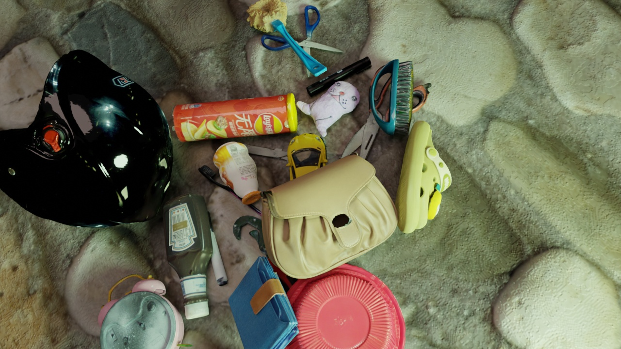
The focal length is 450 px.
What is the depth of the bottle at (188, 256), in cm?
72.0
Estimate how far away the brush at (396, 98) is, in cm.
76.4
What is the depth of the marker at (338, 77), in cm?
83.2
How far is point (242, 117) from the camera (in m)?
0.760
